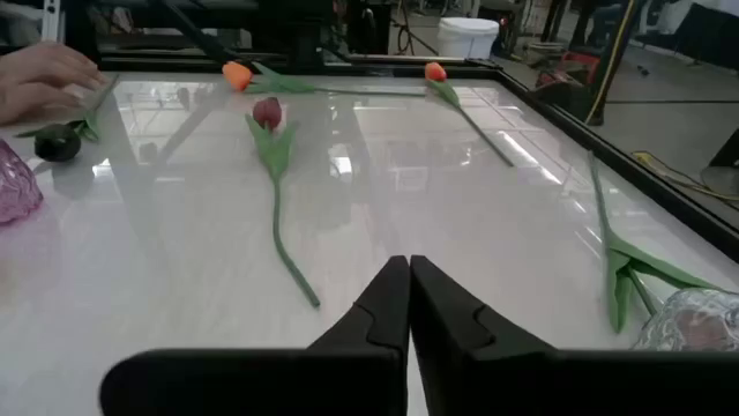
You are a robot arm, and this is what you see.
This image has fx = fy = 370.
To get my fingers lined up with the pink vase, which way and how far do I move sideways (meters)? Return JSON. Count left as positive. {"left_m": 0.30}
To get my fingers lined up with the dark red tulip, which way and how far do I move sideways (meters)? Return JSON. Positive means left. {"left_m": 0.14}
To get my fingers lined up with the green stem seen at (291, 266), which way and how far do I move sideways (meters)? Return JSON. Positive means left. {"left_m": 0.07}
How much approach distance remains between the fingertips and the dark red tulip (meters)? Return JSON. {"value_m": 0.39}
